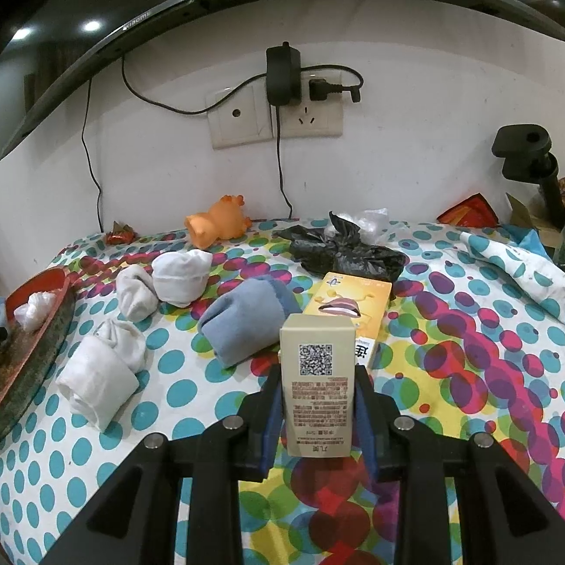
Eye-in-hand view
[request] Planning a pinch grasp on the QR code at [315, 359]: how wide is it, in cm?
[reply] around 1.3 cm
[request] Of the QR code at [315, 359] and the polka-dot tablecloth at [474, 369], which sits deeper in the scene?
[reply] the polka-dot tablecloth
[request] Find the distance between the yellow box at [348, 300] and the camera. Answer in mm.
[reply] around 179 mm
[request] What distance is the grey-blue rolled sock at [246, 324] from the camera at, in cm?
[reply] around 16.1 cm
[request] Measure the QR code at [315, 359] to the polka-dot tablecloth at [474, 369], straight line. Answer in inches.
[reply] around 5.0 in
